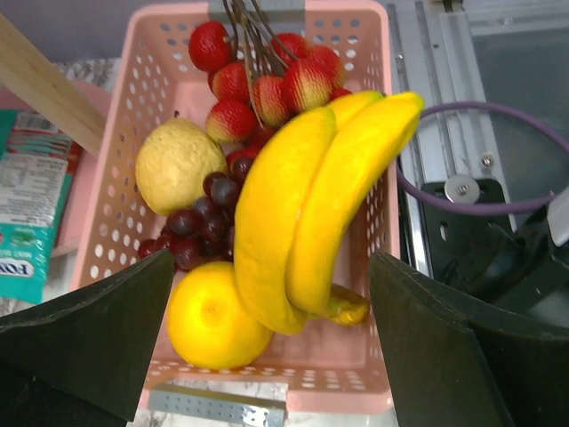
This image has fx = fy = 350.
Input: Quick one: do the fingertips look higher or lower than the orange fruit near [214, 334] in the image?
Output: The fingertips are higher in the image.
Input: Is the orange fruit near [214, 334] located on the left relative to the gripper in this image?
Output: Yes
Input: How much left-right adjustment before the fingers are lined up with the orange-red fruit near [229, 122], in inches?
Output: That's 1.5 inches left.
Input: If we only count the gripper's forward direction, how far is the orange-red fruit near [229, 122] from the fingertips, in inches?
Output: 5.7 inches.
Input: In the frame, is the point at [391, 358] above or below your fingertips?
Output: The point at [391, 358] appears below the fingertips in the frame.
